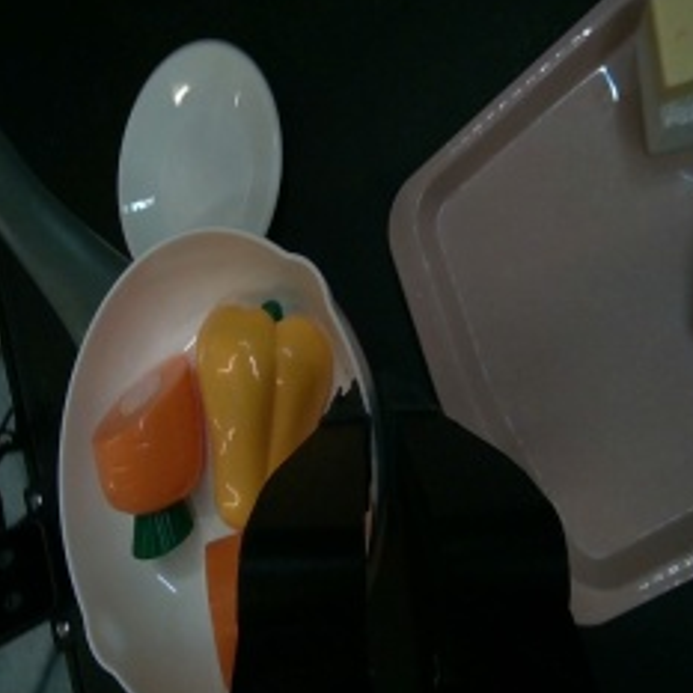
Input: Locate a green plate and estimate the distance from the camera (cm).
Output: I don't see a green plate.
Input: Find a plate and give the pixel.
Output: x=200, y=138
